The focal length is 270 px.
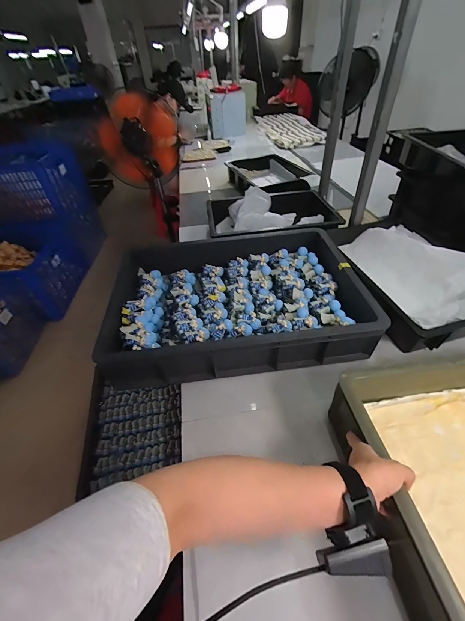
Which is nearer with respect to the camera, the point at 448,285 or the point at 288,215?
the point at 448,285

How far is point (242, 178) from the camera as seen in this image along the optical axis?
1.313 meters

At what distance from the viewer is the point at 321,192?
3.509ft

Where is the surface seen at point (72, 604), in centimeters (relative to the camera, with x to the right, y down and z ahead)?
(-8.0, 14.8, 13.5)

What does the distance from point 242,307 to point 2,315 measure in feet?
5.112

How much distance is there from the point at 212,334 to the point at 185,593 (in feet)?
1.346

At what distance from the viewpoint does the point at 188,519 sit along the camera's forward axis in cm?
23.7

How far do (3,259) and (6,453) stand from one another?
134.2 cm

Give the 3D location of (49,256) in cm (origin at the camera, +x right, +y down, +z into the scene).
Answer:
(-126.6, -36.9, 184.9)

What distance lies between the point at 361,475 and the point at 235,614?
10.06 inches

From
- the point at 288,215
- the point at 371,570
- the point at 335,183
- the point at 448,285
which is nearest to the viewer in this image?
the point at 371,570

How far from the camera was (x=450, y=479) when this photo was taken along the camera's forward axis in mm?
432

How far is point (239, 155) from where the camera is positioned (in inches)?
82.78

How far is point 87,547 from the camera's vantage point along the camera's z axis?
15.3cm

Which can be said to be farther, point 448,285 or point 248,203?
point 248,203

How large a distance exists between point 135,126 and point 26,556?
1.750m

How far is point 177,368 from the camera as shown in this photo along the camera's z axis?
55.5 cm

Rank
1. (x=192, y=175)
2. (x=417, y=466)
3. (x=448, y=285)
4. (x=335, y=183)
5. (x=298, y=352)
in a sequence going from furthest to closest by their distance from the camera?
(x=192, y=175), (x=335, y=183), (x=448, y=285), (x=298, y=352), (x=417, y=466)

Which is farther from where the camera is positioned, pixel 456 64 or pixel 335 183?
pixel 456 64

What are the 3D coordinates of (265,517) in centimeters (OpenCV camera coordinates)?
(3.3, 20.5, 26.6)

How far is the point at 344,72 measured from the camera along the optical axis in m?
0.829

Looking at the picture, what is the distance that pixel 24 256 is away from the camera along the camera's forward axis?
2.026m

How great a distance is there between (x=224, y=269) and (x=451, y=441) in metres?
0.622
